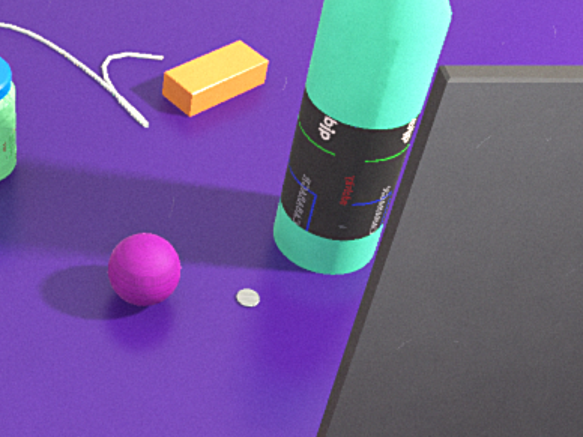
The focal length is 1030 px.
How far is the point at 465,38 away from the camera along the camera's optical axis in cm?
115.7

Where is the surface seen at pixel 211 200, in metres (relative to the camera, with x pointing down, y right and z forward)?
(-0.016, -0.070, 0.904)

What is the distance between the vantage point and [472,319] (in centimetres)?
38.3

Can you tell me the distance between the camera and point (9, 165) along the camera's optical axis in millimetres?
871

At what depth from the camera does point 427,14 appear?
70.9 cm

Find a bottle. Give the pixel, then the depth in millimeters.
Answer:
(364, 92), 737 millimeters

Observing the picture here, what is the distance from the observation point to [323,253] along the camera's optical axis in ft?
2.779

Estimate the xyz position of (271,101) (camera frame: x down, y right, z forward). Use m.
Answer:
(-0.115, -0.020, 1.021)

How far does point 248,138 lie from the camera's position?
0.974m

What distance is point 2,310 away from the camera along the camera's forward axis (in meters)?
0.775

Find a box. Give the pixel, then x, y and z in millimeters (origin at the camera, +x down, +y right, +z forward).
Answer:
(214, 78), at (-134, -74, 986)

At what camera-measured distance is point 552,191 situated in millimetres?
342

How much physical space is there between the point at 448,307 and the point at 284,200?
0.478 meters
